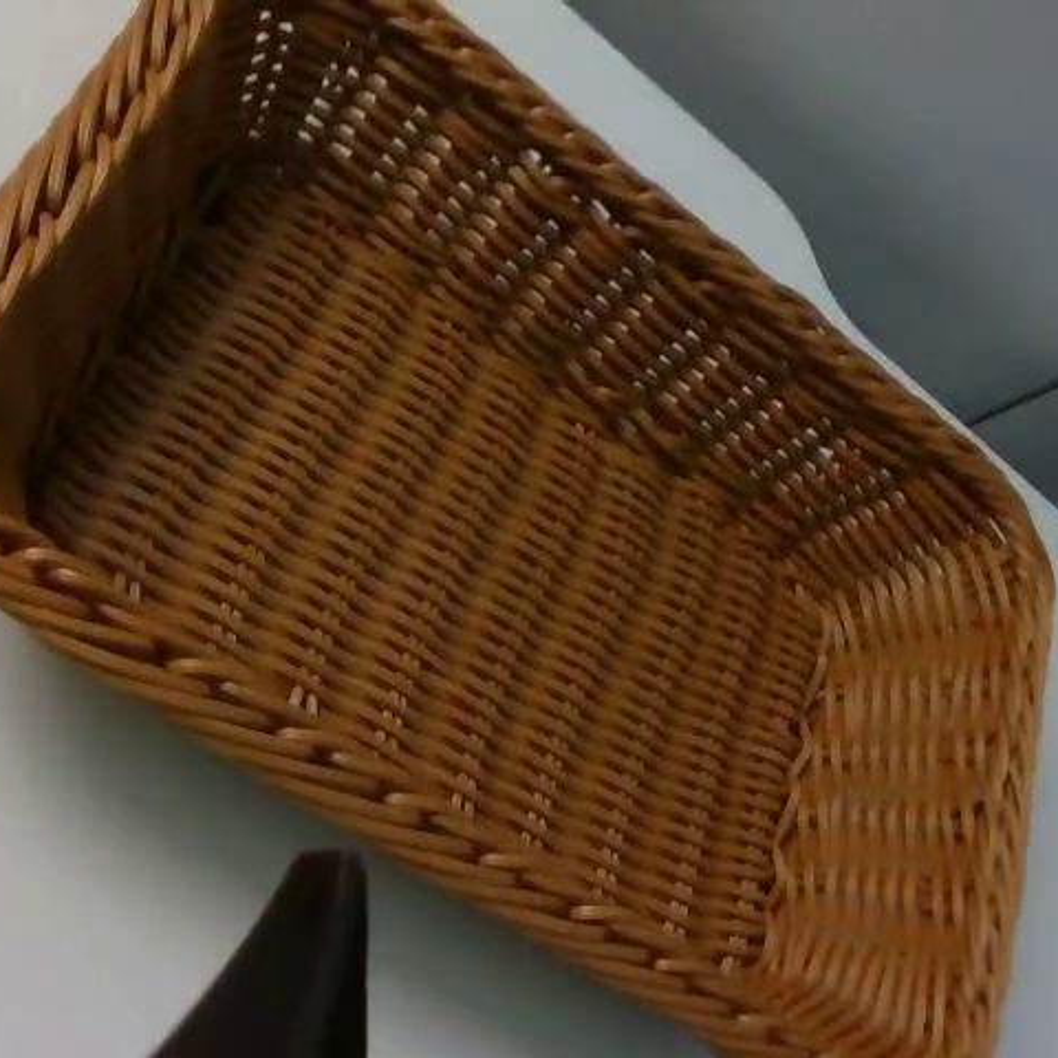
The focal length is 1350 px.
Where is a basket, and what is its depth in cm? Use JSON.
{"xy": [327, 395], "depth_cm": 36.3}
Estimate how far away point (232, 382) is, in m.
0.35
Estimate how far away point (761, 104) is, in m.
0.53
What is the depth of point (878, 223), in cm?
54.6
